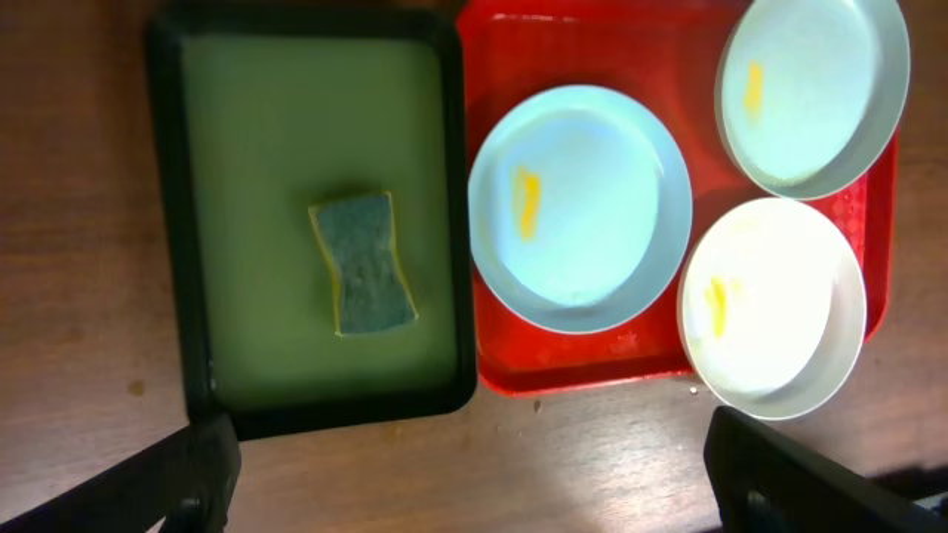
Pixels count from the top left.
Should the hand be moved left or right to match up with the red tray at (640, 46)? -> Confirmed: right.
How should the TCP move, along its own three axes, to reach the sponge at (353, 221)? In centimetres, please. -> It's 8.3 centimeters left, 4.3 centimeters down and 23.5 centimeters forward.
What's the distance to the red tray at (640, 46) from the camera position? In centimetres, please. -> Maybe 39.4 centimeters.
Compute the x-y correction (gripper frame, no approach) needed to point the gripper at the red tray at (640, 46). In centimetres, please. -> You'd move 13.5 centimeters right and 6.3 centimeters up.
